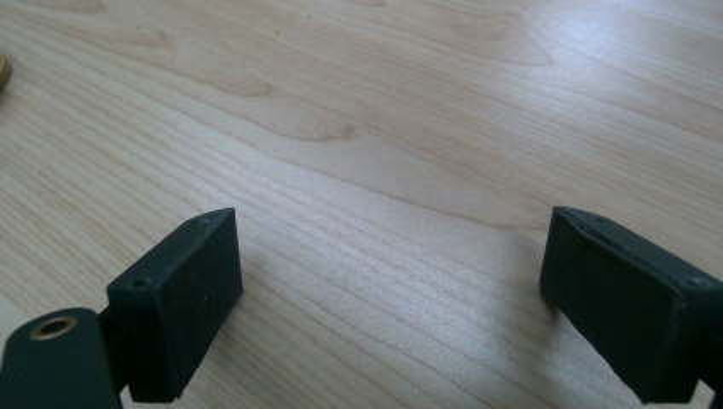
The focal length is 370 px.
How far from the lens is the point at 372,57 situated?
0.438 ft

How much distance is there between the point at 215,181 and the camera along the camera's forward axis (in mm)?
114

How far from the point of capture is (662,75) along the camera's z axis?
12.8 cm

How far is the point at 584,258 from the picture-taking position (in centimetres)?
7.4

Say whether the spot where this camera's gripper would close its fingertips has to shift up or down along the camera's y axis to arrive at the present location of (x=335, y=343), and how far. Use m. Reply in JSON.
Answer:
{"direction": "down", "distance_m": 0.029}

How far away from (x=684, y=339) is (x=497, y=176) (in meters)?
0.064

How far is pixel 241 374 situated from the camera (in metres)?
0.092

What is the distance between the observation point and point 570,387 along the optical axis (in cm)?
8.9

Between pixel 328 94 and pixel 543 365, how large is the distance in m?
0.102

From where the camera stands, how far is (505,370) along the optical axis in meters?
0.091

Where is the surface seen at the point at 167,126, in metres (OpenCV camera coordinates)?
(-0.064, -0.026, 0.123)

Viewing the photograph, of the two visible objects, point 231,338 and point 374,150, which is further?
point 374,150

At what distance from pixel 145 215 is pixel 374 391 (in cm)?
8.2

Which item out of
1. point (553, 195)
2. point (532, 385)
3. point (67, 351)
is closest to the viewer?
point (67, 351)

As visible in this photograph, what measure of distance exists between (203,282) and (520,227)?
0.084m

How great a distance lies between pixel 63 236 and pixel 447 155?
117 millimetres

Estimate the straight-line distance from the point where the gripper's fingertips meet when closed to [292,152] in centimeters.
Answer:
3.9

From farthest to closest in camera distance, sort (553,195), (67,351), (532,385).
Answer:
(553,195), (532,385), (67,351)

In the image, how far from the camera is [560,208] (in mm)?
83

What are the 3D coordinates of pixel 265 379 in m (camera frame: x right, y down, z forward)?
(-0.024, 0.044, 0.092)

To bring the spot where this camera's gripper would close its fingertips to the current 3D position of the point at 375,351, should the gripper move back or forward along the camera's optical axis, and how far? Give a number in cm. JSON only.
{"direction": "back", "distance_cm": 1.9}

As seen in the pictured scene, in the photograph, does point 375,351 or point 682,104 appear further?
point 682,104

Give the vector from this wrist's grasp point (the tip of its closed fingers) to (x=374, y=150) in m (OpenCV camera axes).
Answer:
(-0.005, -0.023, 0.005)

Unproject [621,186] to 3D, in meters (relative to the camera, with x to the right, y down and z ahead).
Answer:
(0.079, -0.005, 0.111)

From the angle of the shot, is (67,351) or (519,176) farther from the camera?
(519,176)

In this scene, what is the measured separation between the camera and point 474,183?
11.3 centimetres
